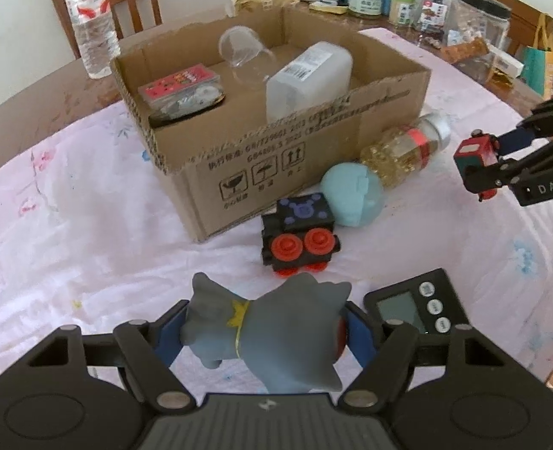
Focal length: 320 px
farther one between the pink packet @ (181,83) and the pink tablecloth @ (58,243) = pink packet
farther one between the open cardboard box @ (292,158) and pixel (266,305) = open cardboard box @ (292,158)
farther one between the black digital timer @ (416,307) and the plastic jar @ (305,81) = plastic jar
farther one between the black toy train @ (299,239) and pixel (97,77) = pixel (97,77)
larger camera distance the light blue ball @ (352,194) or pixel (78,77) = pixel (78,77)
